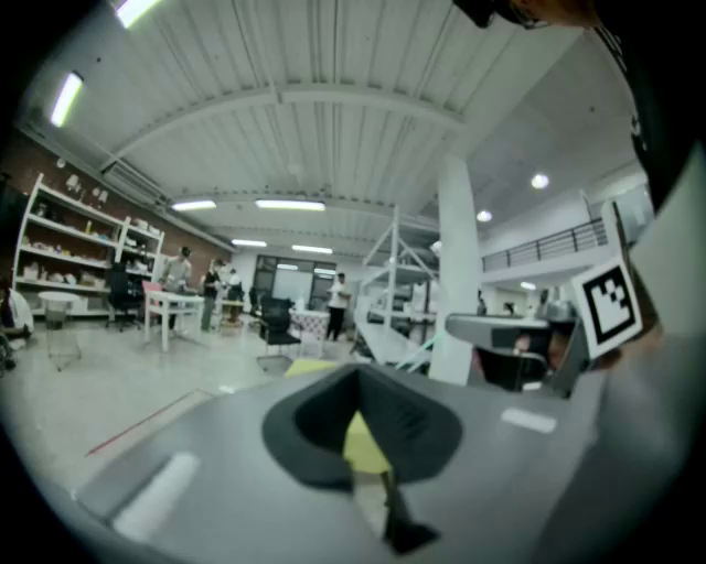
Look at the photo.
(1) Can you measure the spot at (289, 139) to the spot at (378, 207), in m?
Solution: 1.79
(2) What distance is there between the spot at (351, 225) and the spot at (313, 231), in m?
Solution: 1.22
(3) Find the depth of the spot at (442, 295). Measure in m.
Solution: 1.29
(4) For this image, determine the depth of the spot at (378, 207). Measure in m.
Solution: 2.81
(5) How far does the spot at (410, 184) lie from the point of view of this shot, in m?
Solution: 2.19
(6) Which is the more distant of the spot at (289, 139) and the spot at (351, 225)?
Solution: spot at (351, 225)
